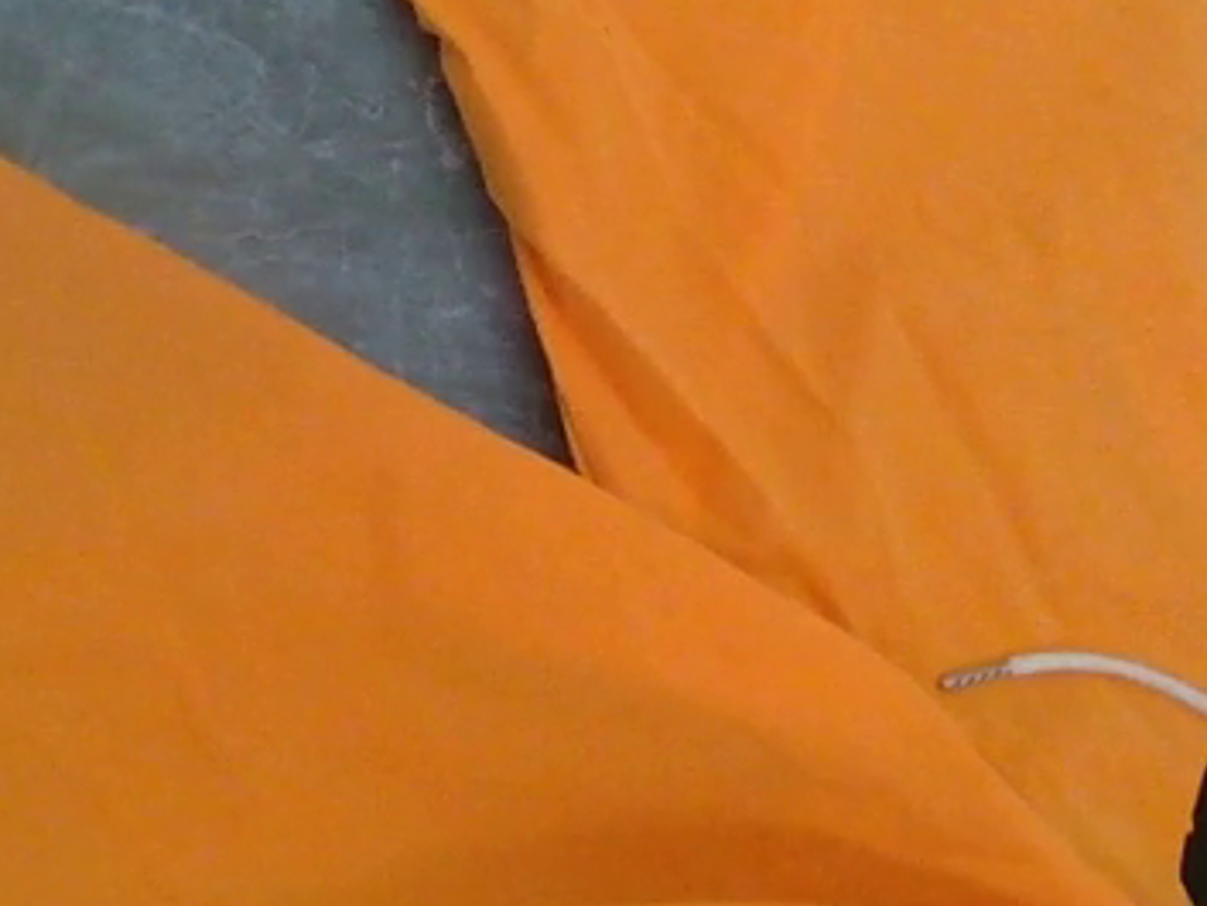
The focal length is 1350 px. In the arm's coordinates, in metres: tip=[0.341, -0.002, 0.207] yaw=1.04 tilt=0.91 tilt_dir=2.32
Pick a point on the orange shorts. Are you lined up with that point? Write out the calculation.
Orange shorts: pixel (278, 736)
Going straight down, the gripper lands at: (199, 874)
Error right in the image ≈ 0.014 m
Error up in the image ≈ 0.026 m
Image right, in the arm's axes = (cos(yaw), sin(yaw)) = (cos(1.04), sin(1.04)) = (0.506, 0.862)
Image up, in the arm's axes = (-sin(yaw), cos(yaw)) = (-0.862, 0.506)
Move = error right × image right + error up × image up = 0.014 × (0.506, 0.862) + 0.026 × (-0.862, 0.506) = (-0.015, 0.025) m
Target = tip + move = (0.341, -0.002) + (-0.015, 0.025) = (0.326, 0.023) m
Length of the move = √((-0.015)² + 0.025²) = 0.029 m
Lined up (within 0.02 m)? 0.029 ≥ 0.02, so no
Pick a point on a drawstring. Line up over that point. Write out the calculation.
Drawstring: pixel (1140, 675)
Going straight down, the gripper lands at: (199, 874)
Error right in the image ≈ 0.234 m
Error up in the image ≈ 0.048 m
Image right, in the arm's axes = (cos(yaw), sin(yaw)) = (cos(1.04), sin(1.04)) = (0.506, 0.862)
Image up, in the arm's axes = (-sin(yaw), cos(yaw)) = (-0.862, 0.506)
Move = error right × image right + error up × image up = 0.234 × (0.506, 0.862) + 0.048 × (-0.862, 0.506) = (0.077, 0.226) m
Target = tip + move = (0.341, -0.002) + (0.077, 0.226) = (0.418, 0.224) m
Length of the move = √(0.077² + 0.226²) = 0.239 m
Lined up already (within 0.02 m)? 0.239 ≥ 0.02, so no
